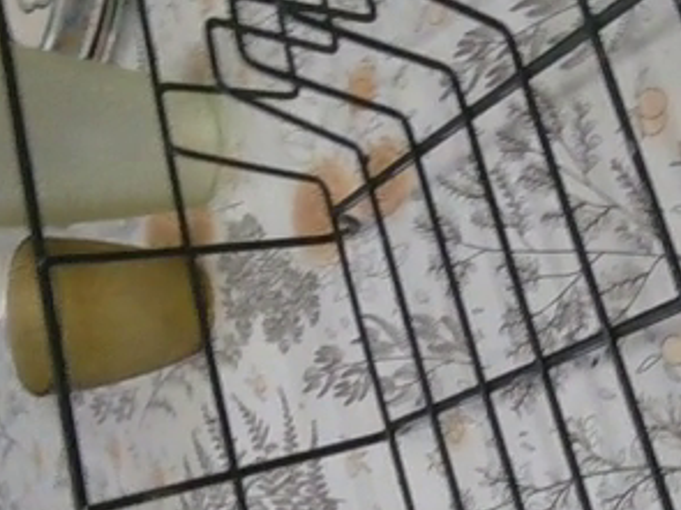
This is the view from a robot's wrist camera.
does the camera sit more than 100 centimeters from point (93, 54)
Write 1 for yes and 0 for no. 0
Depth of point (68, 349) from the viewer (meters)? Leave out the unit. 0.402
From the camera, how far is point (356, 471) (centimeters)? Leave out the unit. 36.1
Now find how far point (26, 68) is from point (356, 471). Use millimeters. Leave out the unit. 215
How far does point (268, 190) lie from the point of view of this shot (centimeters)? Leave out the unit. 41.0
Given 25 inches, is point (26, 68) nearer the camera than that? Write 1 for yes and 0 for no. 1
